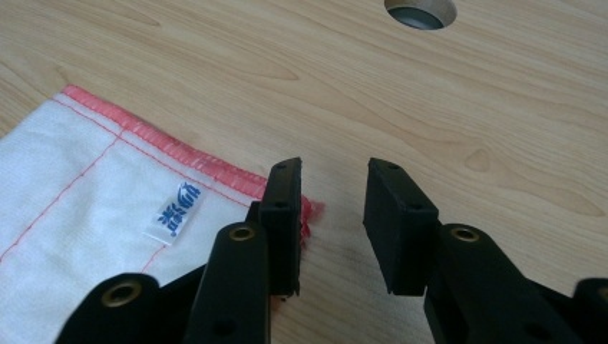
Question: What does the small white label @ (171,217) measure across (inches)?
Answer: Best guess: 0.5 in.

